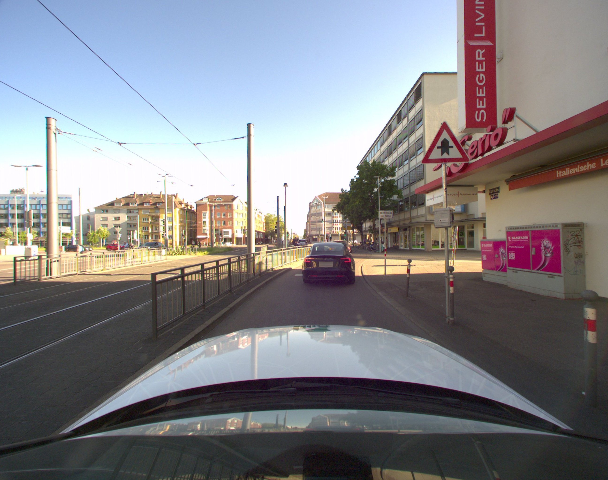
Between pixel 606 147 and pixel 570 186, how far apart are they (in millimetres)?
1072

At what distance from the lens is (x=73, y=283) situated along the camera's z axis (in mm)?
8168

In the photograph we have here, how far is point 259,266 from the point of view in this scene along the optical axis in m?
8.92

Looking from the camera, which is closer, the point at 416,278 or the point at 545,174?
the point at 545,174

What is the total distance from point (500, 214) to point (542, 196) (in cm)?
136

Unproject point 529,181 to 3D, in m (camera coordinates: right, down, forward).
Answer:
(5.83, -1.50, 6.00)

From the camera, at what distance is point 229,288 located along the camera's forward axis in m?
6.11

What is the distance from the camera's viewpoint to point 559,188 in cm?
564

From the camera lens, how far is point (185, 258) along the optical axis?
18.7 metres

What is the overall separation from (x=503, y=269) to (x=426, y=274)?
8.54ft

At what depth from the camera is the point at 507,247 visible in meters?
6.52

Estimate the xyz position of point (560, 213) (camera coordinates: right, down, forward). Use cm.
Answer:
(626, -62, 564)

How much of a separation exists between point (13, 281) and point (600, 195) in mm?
18413

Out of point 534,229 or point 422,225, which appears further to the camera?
point 422,225

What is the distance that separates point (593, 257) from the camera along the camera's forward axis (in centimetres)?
501

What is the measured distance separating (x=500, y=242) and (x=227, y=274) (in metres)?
8.07

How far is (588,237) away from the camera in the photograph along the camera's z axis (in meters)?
5.08

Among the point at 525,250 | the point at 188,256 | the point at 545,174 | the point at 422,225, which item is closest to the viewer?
the point at 545,174

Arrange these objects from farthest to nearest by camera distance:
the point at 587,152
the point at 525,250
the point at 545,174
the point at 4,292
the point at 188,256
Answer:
the point at 188,256
the point at 4,292
the point at 525,250
the point at 545,174
the point at 587,152

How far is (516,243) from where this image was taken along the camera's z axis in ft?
20.5

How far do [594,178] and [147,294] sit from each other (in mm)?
11050

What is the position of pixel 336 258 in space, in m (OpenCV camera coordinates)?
(0.91, 0.63, 7.33)

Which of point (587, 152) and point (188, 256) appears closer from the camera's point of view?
point (587, 152)
